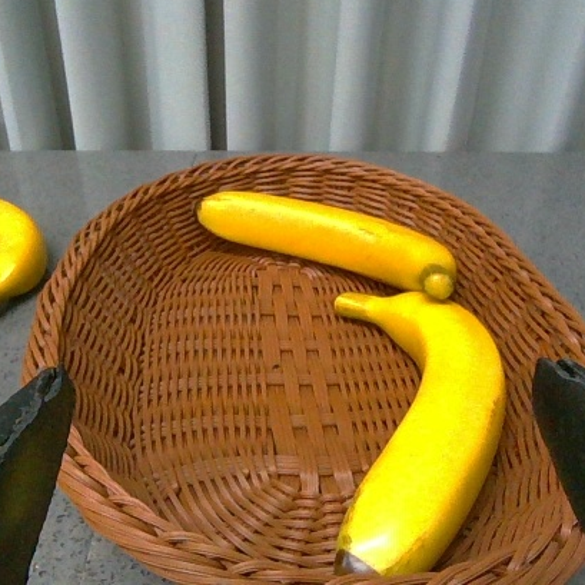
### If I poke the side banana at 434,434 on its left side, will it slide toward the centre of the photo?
No

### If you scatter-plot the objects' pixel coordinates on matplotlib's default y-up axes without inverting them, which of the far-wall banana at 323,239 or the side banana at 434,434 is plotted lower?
The far-wall banana

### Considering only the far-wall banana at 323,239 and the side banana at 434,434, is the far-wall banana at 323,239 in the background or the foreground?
The background

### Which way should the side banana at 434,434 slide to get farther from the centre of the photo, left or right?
Right

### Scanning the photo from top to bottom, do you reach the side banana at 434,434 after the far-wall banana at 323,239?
Yes

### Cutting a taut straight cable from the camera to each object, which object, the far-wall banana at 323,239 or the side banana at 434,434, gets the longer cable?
The far-wall banana

